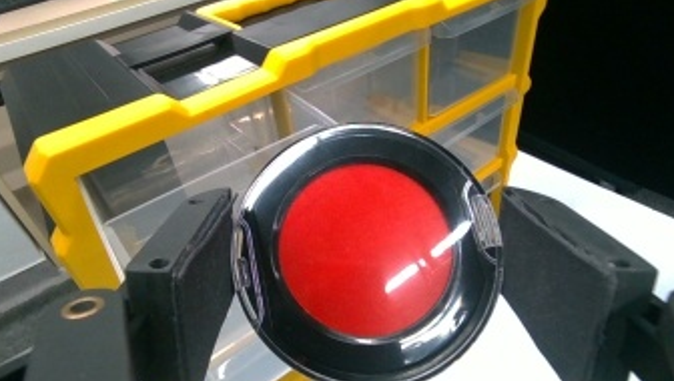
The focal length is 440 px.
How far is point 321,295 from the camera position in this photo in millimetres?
80

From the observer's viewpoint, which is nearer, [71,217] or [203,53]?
[71,217]

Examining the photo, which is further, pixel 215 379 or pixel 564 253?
pixel 215 379

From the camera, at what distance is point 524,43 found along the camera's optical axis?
392 mm

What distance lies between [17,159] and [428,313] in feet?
4.913

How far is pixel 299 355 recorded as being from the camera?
7.8 centimetres

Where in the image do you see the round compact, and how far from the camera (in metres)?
[366,253], 0.083 metres

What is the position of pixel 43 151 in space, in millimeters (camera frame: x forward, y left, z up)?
(183, 128, 17)

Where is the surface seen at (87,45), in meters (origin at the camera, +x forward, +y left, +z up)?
(0.289, 0.172, 0.100)

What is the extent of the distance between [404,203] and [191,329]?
0.045 metres

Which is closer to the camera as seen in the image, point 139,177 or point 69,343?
point 69,343

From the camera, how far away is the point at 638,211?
55.1 cm

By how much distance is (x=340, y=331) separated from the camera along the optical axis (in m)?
0.079

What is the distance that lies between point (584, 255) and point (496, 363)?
39.3 centimetres

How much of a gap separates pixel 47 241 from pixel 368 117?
1455mm

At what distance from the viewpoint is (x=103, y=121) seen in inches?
7.78

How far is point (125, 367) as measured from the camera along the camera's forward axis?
51 millimetres

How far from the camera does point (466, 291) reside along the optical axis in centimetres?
8.3
